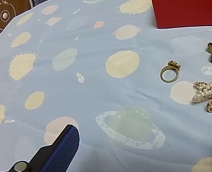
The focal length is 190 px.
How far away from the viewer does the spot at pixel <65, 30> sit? roughly 348 mm
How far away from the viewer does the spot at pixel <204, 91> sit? roughly 157 mm
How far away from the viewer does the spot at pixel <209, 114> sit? roughly 151 mm
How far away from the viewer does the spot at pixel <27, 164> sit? roughly 81 mm
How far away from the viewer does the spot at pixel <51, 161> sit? roughly 88 mm
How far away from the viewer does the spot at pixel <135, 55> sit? roughly 236 mm
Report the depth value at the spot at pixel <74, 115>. roughly 210 mm
